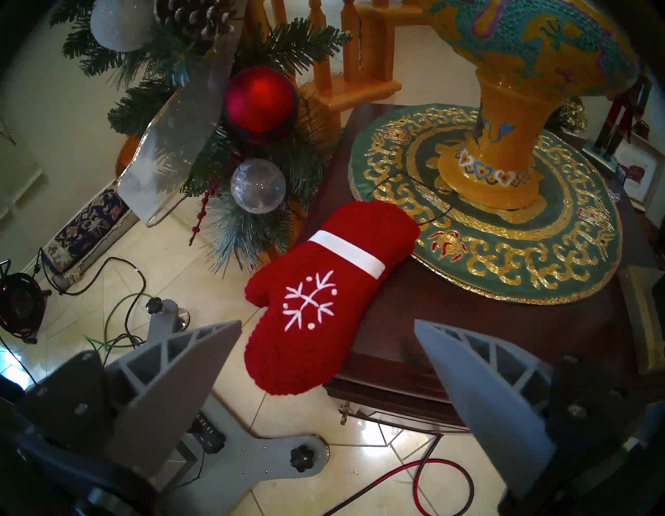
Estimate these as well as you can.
<question>What is the real-world size of the red mitten ornament seen at 317,289 at its longest?
Options: 19.3 centimeters | 7.9 centimeters | 5.0 centimeters | 12.3 centimeters</question>
<answer>12.3 centimeters</answer>
<question>What's the distance from my viewpoint to the red mitten ornament seen at 317,289?
Options: 19.8 centimeters | 13.9 centimeters</question>
<answer>13.9 centimeters</answer>
